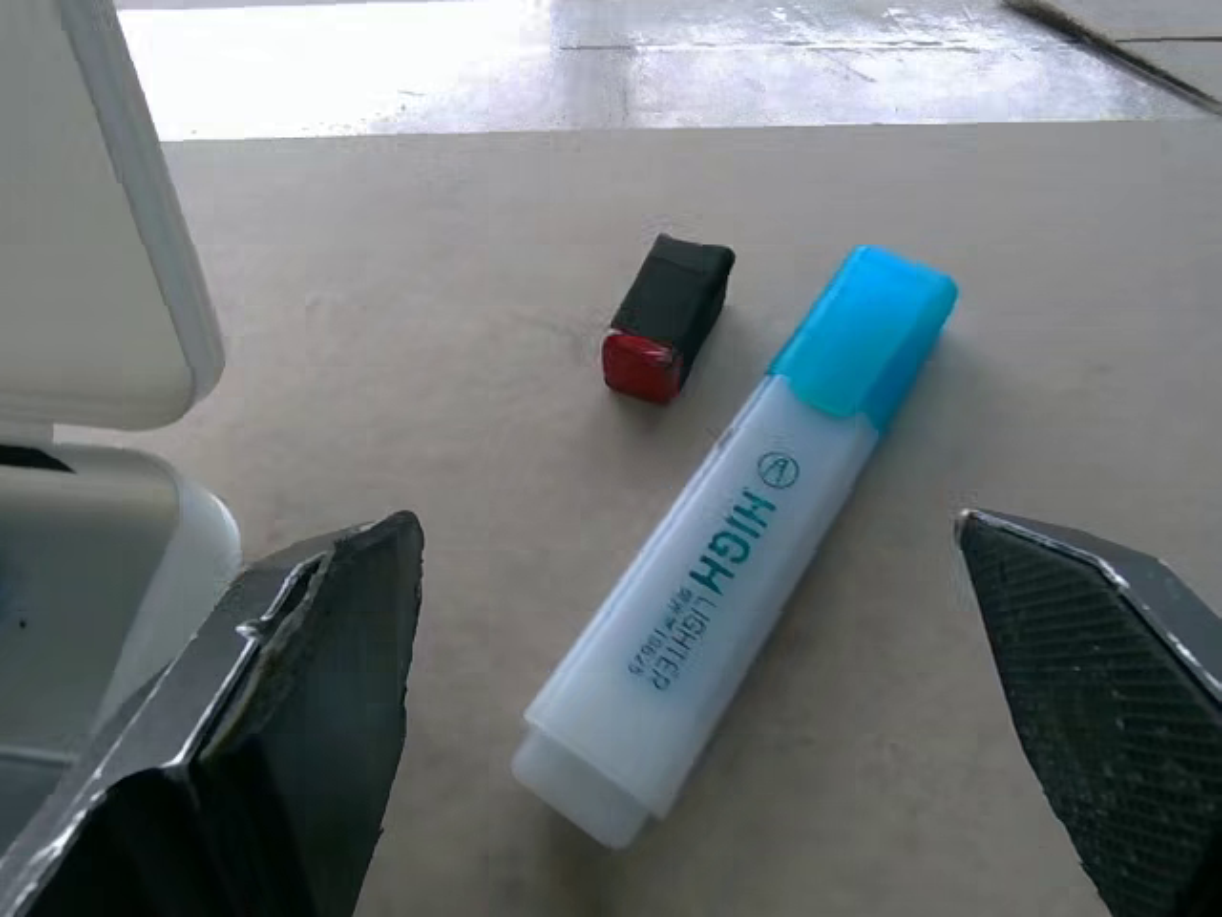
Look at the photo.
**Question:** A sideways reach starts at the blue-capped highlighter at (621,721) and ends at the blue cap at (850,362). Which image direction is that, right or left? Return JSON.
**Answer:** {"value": "right"}

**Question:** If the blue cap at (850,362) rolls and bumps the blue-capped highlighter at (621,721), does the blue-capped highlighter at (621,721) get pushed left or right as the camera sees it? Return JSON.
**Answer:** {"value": "left"}

